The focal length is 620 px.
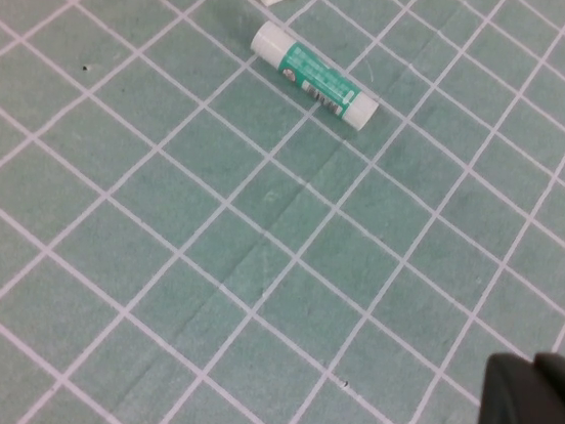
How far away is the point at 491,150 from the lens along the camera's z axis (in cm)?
40.8

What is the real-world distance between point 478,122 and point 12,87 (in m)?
0.29

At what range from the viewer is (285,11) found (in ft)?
1.34

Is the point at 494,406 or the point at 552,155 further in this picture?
the point at 552,155

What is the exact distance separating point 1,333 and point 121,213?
0.08 m

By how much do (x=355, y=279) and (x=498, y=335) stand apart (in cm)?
8.9

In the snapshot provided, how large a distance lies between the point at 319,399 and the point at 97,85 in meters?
0.21

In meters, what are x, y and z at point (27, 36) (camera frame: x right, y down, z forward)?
(-0.143, -0.098, 0.350)

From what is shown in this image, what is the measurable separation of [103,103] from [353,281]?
170mm

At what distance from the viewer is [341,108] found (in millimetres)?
373

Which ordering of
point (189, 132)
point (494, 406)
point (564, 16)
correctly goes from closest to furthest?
point (494, 406)
point (189, 132)
point (564, 16)

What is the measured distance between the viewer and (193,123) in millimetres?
356

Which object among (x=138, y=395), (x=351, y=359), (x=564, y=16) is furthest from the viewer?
(x=564, y=16)

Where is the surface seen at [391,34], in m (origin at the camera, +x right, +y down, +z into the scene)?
(0.074, -0.121, 0.427)

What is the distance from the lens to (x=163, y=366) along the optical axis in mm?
296

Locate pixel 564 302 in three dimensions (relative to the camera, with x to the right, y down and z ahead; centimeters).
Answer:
(16.9, 5.5, 37.4)

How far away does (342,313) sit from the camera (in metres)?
0.33

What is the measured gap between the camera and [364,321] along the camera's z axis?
1.096 feet

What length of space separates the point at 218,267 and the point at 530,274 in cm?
19.1

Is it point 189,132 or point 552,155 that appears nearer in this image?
point 189,132

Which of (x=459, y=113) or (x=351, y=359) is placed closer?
(x=351, y=359)

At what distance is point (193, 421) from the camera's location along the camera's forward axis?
0.29m

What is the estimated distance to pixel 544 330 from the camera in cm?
36.2
